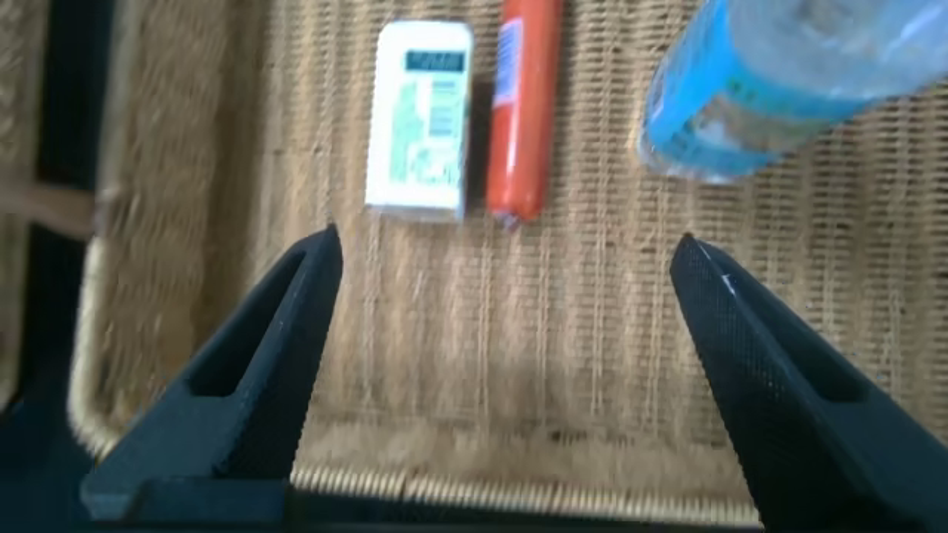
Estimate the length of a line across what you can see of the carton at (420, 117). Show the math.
True size: about 4.2 cm
Edges: (371, 115), (469, 120)
Size in the image = sqrt((469 - 371)^2 + (120 - 115)^2) = 98 px
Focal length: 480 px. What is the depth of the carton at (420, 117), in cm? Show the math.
Depth = focal length * true size / size in the image = 480 * 4.2 / 98 = 20.6 cm
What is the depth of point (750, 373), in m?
0.091
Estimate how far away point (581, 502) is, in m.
0.177
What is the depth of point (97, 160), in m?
0.264
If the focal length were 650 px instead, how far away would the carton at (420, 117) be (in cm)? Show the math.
Depth = focal length * true size / size in the image = 650 * 4.2 / 98 = 27.9 cm
